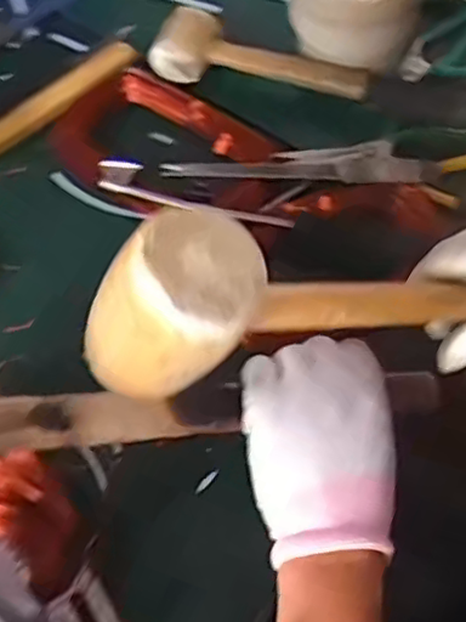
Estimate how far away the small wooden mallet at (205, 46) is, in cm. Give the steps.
Opposite edges: (162, 25), (362, 99)
True size ≈ 18.1 cm
Size in the image = sqrt((362 - 162)^2 + (99 - 25)^2) = 213 px
Focal length ≈ 700 px
Distance from the camera = focal length * true size / size in the image = 700 * 18.1 / 213 = 59.5 cm
